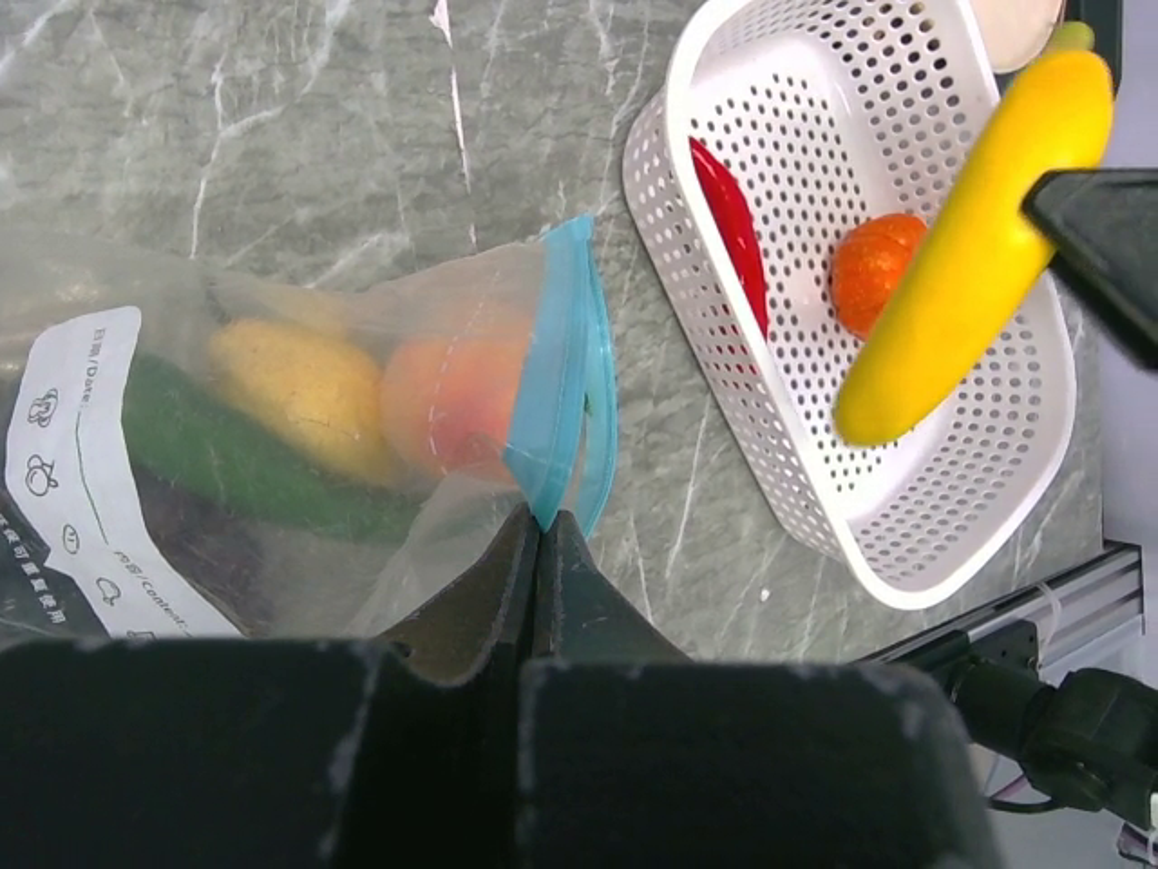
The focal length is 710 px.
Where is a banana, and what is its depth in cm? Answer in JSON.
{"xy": [983, 254], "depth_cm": 21.8}
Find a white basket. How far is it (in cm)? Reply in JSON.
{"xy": [842, 109], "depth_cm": 46.7}
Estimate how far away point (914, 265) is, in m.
0.238
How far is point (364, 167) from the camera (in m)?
0.334
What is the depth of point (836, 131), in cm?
46.7
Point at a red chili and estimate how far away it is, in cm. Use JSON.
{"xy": [721, 190], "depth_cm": 40.2}
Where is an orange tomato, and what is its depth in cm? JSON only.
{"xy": [871, 261], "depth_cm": 43.3}
